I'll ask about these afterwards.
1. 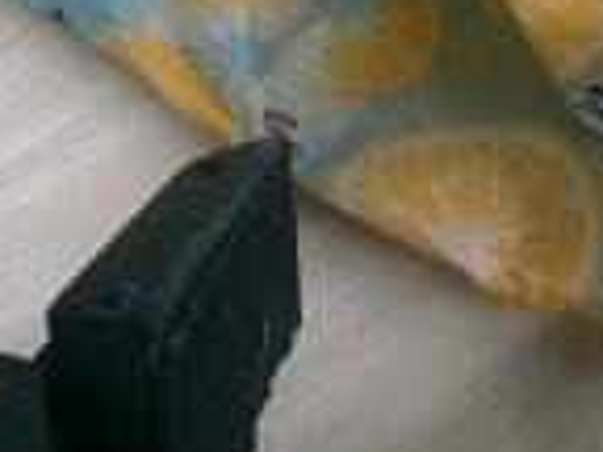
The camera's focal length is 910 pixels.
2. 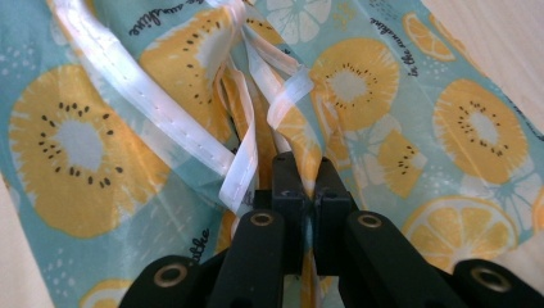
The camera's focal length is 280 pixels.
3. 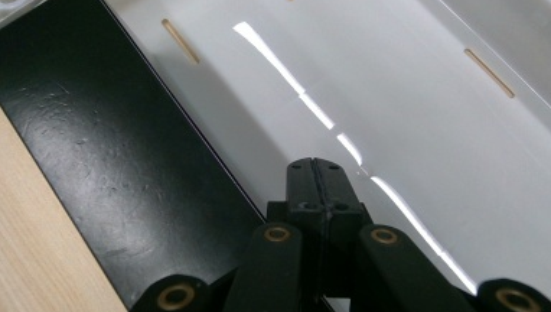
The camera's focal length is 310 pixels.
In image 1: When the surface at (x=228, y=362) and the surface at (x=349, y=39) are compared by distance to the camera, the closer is the surface at (x=228, y=362).
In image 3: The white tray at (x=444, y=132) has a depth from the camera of 15.8 cm.
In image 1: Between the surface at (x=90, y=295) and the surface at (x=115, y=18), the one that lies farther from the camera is the surface at (x=115, y=18).
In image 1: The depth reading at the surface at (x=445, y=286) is 17.0 cm.
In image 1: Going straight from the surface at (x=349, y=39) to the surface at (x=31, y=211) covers 6.8 cm.
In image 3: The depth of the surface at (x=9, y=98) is 12.1 cm.
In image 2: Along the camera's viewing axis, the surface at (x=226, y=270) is 5.3 cm out.
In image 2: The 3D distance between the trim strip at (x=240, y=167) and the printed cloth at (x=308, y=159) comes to 2.2 cm.
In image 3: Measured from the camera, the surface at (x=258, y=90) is 16.8 cm away.
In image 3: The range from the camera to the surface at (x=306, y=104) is 16.5 cm.
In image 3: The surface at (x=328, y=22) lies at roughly 17.5 cm from the camera.
